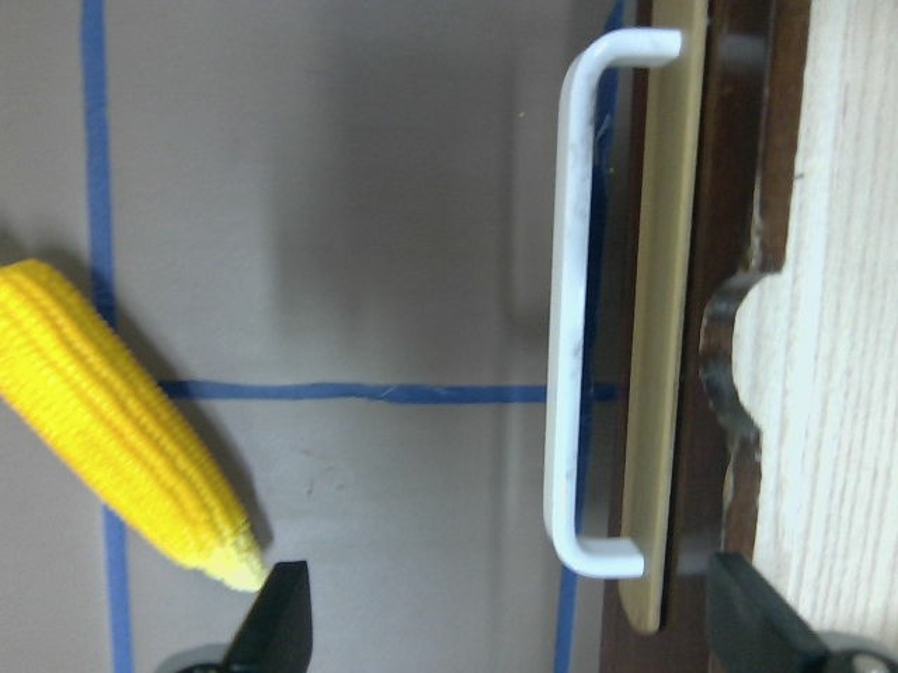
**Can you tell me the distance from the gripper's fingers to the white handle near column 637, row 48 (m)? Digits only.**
0.142

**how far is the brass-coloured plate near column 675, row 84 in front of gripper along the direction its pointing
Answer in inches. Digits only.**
1.1

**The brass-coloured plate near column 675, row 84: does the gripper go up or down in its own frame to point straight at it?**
up

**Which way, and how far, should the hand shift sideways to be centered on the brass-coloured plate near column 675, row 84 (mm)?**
right 47

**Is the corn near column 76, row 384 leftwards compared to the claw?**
yes

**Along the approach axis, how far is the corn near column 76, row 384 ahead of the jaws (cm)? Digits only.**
10.6

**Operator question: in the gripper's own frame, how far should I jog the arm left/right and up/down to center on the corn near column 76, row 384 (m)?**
left 0.166, up 0.027

